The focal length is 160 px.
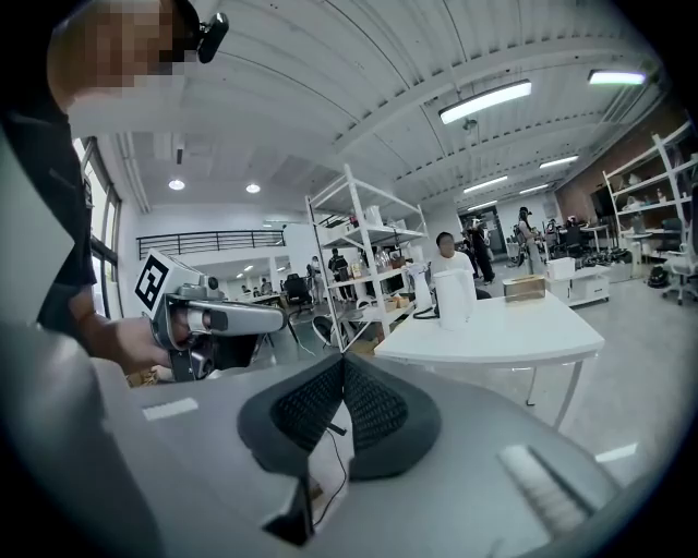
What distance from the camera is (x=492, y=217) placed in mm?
4420

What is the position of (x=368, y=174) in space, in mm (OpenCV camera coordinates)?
(381, -1742, 2676)

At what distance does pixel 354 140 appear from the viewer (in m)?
1.758

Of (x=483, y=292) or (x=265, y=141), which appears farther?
(x=265, y=141)

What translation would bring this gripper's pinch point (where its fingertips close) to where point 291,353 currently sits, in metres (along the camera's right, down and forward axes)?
(-0.686, 0.970, 1.803)

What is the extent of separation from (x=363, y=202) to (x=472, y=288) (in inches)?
62.56

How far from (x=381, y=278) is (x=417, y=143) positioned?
8.239 feet

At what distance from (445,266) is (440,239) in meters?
0.345

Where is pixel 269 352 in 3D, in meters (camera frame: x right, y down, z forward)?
(-1.067, 1.113, 2.052)

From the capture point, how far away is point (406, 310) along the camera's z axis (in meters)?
1.480

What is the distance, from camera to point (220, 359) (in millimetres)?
175

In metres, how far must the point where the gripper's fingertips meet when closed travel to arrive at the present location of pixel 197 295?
0.185

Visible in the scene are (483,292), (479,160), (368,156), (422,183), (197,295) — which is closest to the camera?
(197,295)

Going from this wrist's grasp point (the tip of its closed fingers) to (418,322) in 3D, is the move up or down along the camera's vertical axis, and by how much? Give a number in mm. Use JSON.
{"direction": "down", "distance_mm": 211}

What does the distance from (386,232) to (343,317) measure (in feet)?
3.184

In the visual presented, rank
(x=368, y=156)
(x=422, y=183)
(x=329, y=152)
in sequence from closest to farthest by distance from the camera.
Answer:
1. (x=329, y=152)
2. (x=368, y=156)
3. (x=422, y=183)

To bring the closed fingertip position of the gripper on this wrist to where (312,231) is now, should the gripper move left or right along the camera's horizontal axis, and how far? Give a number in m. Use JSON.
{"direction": "left", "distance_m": 0.341}

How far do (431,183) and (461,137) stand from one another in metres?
1.806

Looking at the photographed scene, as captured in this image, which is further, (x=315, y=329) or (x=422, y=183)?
(x=422, y=183)

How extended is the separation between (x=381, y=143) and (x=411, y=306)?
7.841 feet

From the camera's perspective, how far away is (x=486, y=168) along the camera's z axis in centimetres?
304.5

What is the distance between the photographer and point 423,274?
0.963m

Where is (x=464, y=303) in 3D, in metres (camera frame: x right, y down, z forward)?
(0.476, 0.125, 0.582)

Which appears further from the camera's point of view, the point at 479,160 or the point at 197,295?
the point at 479,160

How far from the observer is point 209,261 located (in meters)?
4.962

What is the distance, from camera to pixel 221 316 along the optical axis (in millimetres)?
142

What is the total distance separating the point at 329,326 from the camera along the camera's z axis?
2.019 m
